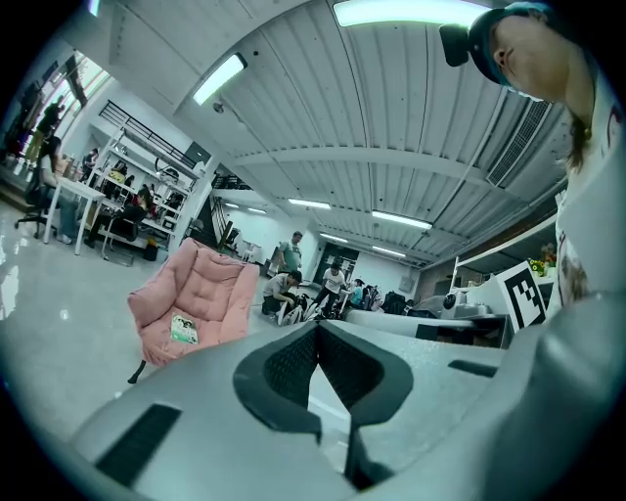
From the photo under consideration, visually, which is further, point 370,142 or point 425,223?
point 425,223

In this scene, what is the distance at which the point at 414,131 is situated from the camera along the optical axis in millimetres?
1205

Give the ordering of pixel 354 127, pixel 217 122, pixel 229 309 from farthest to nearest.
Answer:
1. pixel 217 122
2. pixel 354 127
3. pixel 229 309

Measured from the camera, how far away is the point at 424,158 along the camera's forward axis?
1.338m

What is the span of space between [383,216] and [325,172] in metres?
1.502

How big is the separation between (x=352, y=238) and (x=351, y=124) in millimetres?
3467

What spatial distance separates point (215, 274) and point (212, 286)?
9.0 centimetres

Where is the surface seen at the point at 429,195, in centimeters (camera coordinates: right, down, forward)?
(183.7, -83.2, 189.3)

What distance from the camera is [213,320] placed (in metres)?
0.817

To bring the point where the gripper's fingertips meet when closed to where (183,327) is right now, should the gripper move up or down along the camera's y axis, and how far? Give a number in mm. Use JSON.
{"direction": "down", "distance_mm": 380}

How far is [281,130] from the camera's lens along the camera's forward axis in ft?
6.803

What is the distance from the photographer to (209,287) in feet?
3.031

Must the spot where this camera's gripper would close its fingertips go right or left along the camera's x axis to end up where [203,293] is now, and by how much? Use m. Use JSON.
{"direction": "left", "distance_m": 0.777}

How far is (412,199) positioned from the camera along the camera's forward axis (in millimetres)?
2158

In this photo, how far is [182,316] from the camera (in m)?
0.673

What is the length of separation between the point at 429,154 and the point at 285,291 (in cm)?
271.1

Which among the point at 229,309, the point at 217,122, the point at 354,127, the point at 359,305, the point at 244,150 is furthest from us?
the point at 359,305

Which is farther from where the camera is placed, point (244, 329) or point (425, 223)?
point (425, 223)

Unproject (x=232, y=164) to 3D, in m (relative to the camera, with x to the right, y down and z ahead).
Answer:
(-2.108, -2.184, 3.292)

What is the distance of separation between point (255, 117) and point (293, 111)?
0.748m

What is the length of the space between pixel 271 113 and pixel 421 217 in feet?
10.719

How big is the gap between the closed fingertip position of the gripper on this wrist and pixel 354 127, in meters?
2.324

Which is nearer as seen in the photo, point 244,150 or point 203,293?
point 203,293

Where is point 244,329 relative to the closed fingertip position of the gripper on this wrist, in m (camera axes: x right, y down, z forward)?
(-0.360, 0.363, 0.550)

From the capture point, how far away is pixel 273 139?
2316 millimetres

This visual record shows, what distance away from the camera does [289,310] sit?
7.166 feet

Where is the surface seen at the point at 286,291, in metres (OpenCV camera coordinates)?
(-0.427, 0.688, 2.286)
